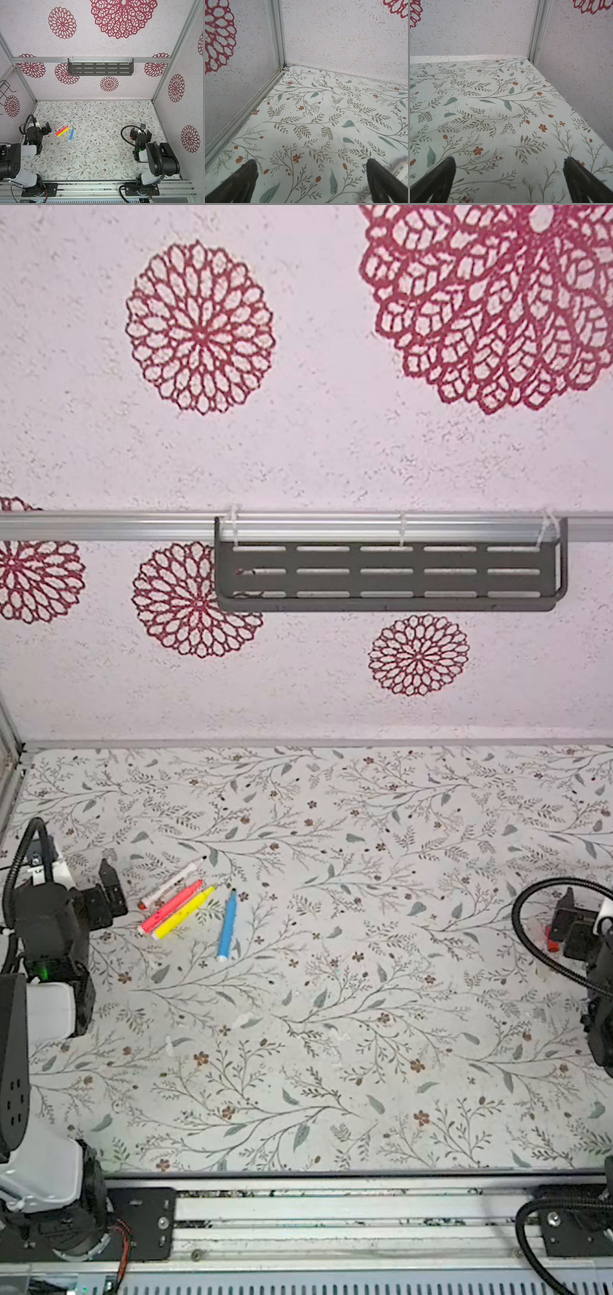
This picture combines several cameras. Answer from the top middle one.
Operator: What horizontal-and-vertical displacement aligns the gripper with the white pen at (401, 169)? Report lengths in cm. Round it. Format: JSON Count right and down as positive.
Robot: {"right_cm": 14, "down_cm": 9}
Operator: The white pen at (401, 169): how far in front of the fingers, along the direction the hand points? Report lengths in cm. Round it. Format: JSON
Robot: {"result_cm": 5}
